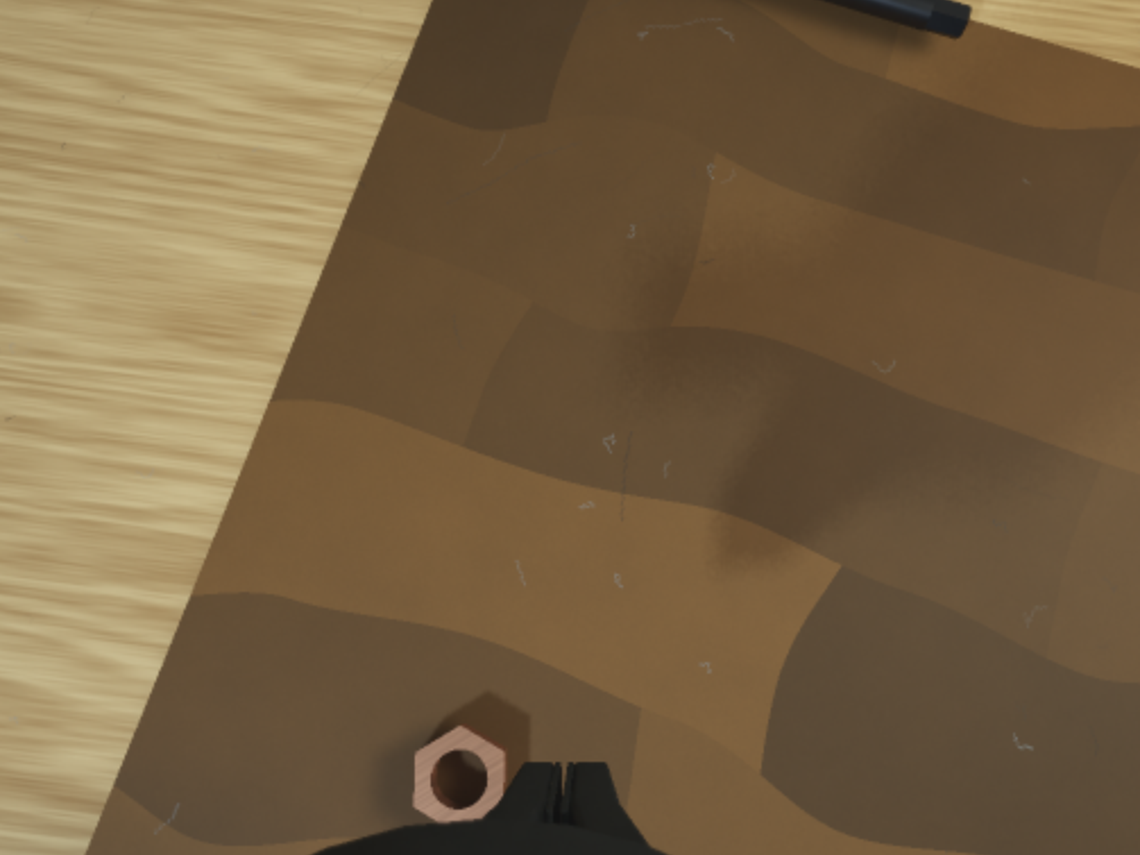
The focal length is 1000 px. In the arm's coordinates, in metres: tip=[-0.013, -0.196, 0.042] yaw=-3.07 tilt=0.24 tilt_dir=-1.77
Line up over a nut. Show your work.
Nut: pixel (427, 776)
Where the gripper would land: (563, 766)
Offset right in the image: about -0.029 m
Offset up in the image: about -0.001 m
Image right, in the arm's axes = (cos(yaw), sin(yaw)) = (cos(-3.07), sin(-3.07)) = (-0.997, -0.072)
Image up, in the arm's axes = (-sin(yaw), cos(yaw)) = (0.072, -0.997)
Move = offset right * image right + offset up * image up = -0.029 * (-0.997, -0.072) + (-0.001) * (0.072, -0.997) = (0.029, 0.003) m
New position = tip + move = (-0.013, -0.196) + (0.029, 0.003) = (0.016, -0.193) m
Distance to move = sqrt(0.029^2 + 0.003^2) = 0.029 m
Lined up before the move (within 0.02 m)? 0.029 >= 0.02, so no
